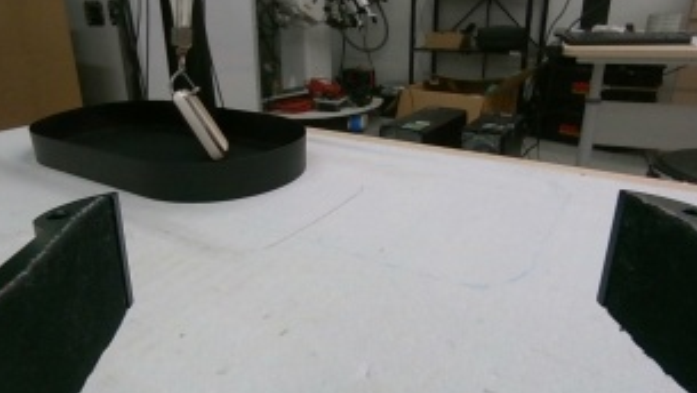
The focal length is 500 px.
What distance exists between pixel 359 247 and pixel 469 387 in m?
0.115

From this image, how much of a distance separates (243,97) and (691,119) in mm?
1882

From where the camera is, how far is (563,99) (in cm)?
258.9

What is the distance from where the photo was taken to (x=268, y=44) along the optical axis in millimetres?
3005

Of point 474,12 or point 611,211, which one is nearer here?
point 611,211

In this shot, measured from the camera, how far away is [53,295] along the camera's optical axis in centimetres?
7.0

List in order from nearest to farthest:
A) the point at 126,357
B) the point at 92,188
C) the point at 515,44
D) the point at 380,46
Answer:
1. the point at 126,357
2. the point at 92,188
3. the point at 515,44
4. the point at 380,46

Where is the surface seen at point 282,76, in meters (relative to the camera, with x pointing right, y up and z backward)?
(-0.432, 0.774, -3.174)

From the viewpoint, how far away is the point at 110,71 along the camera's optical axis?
217.3cm

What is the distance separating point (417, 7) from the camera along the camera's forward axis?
324.8cm

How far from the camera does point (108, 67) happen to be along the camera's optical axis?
2171mm

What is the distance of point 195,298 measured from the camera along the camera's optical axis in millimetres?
238

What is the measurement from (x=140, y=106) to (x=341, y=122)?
251.2 centimetres

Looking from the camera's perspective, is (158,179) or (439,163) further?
(439,163)

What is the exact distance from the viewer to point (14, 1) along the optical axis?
1.688m

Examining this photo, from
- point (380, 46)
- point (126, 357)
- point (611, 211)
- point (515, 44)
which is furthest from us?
point (380, 46)

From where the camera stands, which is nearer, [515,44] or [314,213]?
[314,213]

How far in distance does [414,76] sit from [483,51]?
54.1 centimetres

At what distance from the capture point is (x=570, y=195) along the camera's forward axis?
35.6cm

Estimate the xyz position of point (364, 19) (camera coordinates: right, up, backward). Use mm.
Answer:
(93, 1085, -3042)

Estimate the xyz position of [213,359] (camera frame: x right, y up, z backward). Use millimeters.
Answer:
(-54, -66, -197)

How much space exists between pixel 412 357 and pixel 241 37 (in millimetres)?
2467

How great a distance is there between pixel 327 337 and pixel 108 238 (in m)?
0.138
